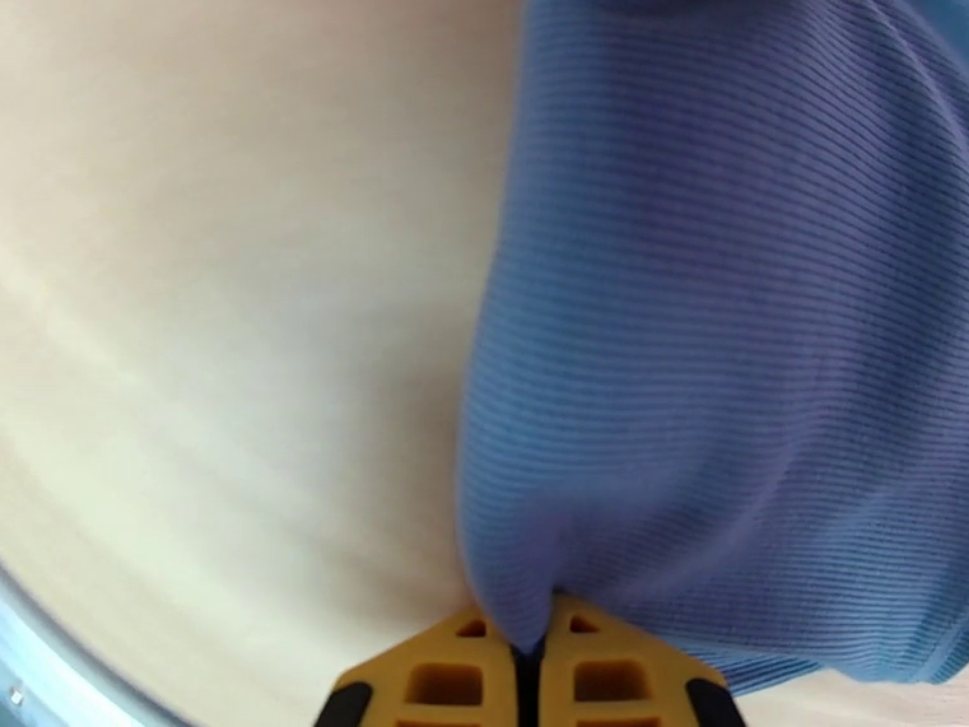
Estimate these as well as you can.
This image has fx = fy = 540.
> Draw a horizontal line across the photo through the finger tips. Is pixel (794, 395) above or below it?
above
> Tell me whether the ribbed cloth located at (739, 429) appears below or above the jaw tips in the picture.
above
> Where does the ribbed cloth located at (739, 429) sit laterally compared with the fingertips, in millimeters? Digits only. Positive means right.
30
